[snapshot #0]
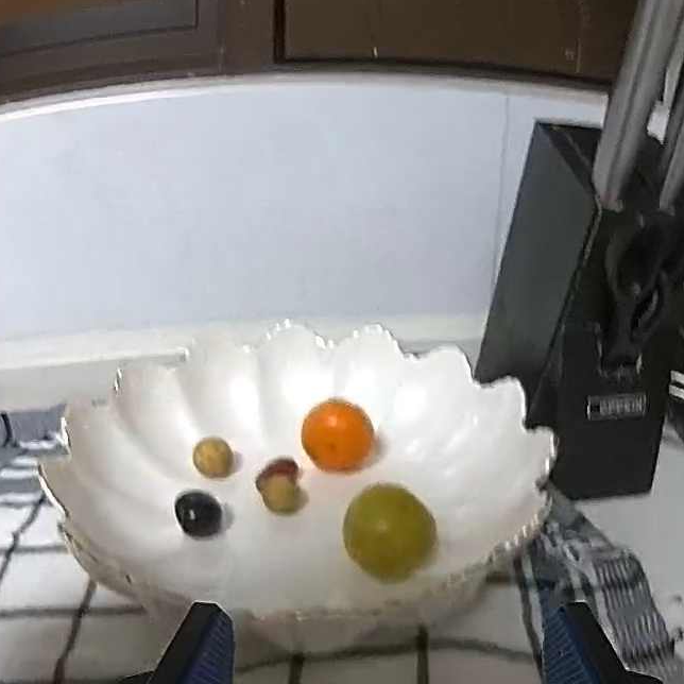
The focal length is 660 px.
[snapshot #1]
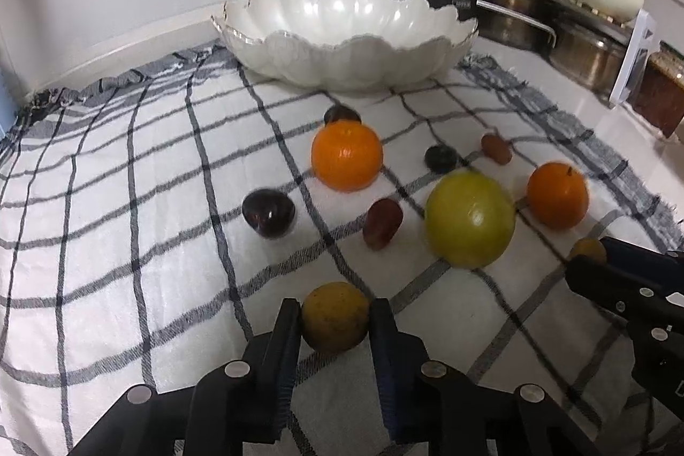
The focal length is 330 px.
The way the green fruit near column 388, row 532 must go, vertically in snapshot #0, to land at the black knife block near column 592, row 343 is up.
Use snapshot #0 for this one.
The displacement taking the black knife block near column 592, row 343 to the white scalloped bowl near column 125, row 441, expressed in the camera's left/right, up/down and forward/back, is 0.29 metres to the left, 0.06 metres down and 0.02 metres forward.
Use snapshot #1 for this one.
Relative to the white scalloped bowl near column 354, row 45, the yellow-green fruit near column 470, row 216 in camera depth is closer.
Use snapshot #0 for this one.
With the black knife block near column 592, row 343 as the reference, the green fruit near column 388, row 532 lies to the left in the picture.
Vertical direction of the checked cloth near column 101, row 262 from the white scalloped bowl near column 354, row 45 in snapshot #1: down
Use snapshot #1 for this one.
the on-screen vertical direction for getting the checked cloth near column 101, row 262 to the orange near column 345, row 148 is up
